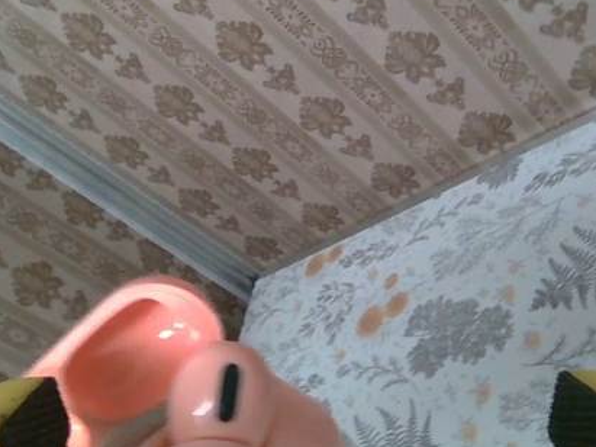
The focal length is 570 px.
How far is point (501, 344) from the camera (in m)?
0.508
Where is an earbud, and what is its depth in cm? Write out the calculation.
Location: (222, 402)
Edge pixels: (167, 424), (271, 424)
Size in pixels = 271 - 167 = 104 px
True size ≈ 1.6 cm
Distance = focal length × true size / size in pixels = 570 × 1.6 / 104 = 8.8 cm
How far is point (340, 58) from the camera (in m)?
0.644
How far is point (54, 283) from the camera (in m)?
0.776
